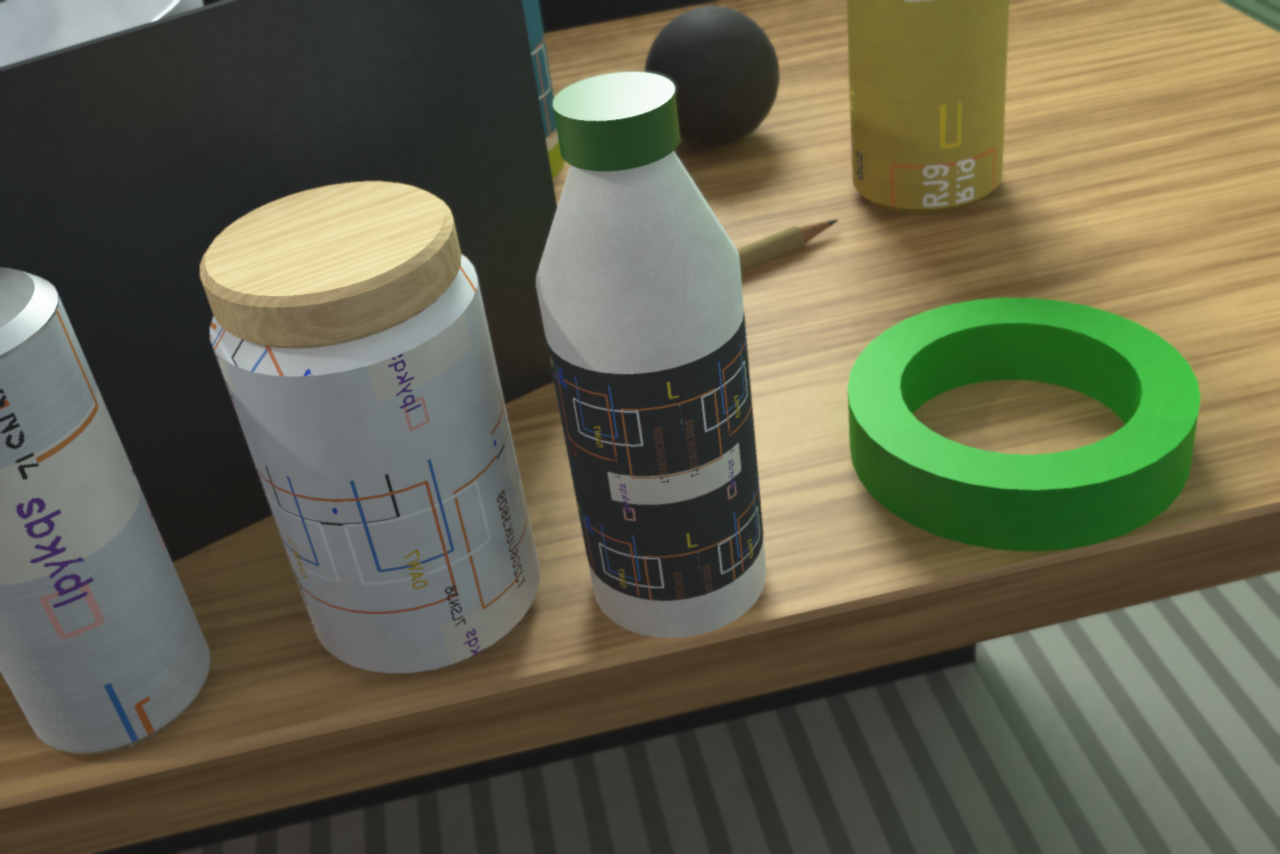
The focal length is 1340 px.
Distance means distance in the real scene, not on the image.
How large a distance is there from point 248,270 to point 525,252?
0.160m

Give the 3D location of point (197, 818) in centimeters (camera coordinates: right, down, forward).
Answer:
(-12.9, 11.5, 39.3)

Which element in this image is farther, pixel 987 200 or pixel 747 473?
pixel 987 200

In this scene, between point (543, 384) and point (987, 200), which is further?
point (987, 200)

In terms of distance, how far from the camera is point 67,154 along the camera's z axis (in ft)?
1.242

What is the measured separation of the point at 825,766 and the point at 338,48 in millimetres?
1134

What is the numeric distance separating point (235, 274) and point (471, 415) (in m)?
0.070

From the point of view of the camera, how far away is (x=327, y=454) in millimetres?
344

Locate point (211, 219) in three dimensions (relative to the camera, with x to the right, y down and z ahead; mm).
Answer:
(-131, -63, 411)

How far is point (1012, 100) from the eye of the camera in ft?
2.225

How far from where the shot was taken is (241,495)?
0.458 metres

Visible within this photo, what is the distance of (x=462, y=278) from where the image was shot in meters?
0.354

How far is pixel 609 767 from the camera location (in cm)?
143.6

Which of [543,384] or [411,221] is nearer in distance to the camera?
[411,221]

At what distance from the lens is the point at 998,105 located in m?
0.568

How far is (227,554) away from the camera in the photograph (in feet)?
1.489

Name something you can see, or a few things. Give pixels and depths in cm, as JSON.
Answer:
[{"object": "jar", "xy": [375, 421], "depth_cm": 33.9}, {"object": "ball", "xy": [716, 73], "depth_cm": 63.0}]

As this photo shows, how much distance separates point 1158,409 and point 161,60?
1.036ft
